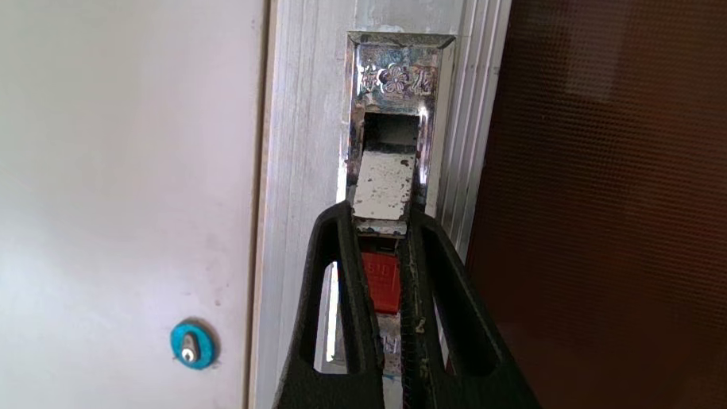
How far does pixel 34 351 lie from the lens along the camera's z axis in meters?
0.515

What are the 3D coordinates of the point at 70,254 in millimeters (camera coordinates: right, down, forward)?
(-281, 48, 477)

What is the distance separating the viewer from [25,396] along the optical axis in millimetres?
522

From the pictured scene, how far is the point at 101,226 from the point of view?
1.510ft

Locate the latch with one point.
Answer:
(384,185)

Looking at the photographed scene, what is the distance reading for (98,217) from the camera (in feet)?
1.503

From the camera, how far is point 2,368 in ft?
1.740

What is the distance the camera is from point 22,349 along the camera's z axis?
1.701 feet

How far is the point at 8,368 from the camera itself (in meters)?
0.529

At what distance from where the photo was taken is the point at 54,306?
1.628 feet

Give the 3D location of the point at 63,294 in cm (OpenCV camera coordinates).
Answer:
(-29.7, 8.9, 49.0)
